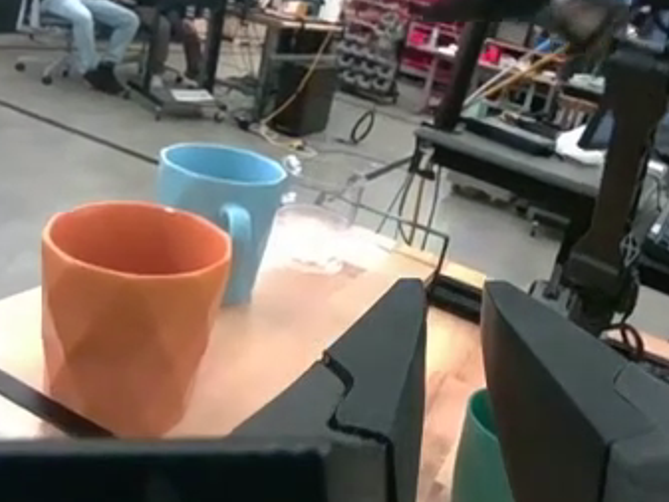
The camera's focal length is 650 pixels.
With respect to the gripper tips, the lateral displacement of the orange mug at [137, 256] is 147 millimeters left.
Centering the tool tip on the blue mug at [235, 185] calls for a sideways translation of 116 millimeters left.
Along where the gripper points, the separation between its tips and the orange mug at [137, 256] is 208 millimeters.
